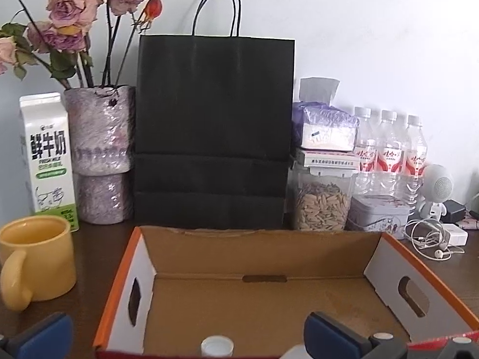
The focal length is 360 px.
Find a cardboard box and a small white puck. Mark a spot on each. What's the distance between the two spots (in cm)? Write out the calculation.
Cardboard box: at (184, 286), depth ≈ 44.2 cm
Small white puck: at (214, 346), depth ≈ 32.6 cm
Offset in the image plane ≈ 4.7 cm
Depth offset = 44.2 - 32.6 = 11.6 cm
Total distance = √(offset in the image plane² + depth offset²) = √(4.7² + 11.6²) = 12.5 cm
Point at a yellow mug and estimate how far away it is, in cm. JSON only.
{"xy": [35, 246], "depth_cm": 37.5}
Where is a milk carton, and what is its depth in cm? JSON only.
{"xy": [46, 150], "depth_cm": 52.7}
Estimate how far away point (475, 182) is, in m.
0.670
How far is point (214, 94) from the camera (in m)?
0.549
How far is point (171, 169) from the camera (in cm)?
59.1
